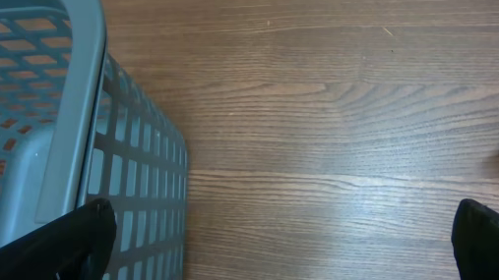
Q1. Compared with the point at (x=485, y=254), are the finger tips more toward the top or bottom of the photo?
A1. top

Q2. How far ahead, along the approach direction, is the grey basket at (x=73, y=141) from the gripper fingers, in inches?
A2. 2.2

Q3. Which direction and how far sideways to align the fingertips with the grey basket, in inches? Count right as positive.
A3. -3.8

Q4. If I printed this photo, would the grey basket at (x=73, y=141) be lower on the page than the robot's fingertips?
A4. no

